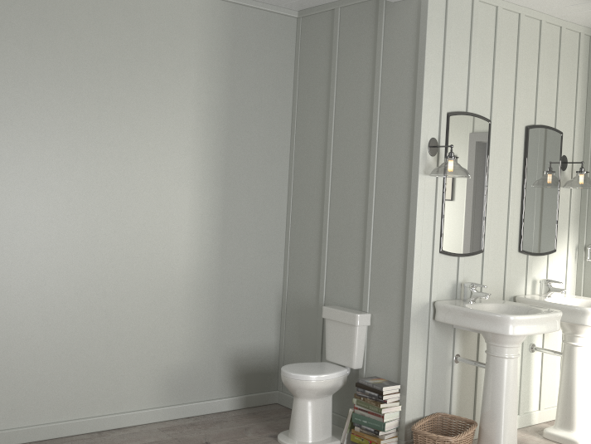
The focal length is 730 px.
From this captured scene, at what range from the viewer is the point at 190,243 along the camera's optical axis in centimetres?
471

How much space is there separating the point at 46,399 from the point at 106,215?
3.66 ft

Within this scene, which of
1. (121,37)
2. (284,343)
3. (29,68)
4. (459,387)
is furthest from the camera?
(284,343)

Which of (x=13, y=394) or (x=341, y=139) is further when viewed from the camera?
(x=341, y=139)

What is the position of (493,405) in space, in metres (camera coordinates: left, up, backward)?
(-1.12, -1.04, -4.32)

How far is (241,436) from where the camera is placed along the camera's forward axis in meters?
4.47

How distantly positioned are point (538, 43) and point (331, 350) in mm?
2458

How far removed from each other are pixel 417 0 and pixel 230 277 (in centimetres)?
212

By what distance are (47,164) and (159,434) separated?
174 cm

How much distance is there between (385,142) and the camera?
4.51 meters

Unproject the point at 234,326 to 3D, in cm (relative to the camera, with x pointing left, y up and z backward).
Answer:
(41, -71, -498)

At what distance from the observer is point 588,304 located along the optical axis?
5.06 m

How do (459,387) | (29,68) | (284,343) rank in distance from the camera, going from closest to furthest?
(29,68) < (459,387) < (284,343)

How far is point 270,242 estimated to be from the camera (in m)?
5.14

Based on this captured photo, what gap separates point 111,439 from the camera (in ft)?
13.9

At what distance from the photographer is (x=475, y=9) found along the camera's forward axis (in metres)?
4.54

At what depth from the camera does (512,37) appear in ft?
15.8

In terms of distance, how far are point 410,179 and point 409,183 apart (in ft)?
0.09

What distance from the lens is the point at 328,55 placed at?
4917 millimetres

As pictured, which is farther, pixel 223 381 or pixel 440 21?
pixel 223 381

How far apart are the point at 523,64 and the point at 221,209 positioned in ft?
7.21

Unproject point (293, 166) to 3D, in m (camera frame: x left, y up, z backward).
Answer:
(0.01, 0.39, -5.17)

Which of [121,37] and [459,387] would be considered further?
[459,387]
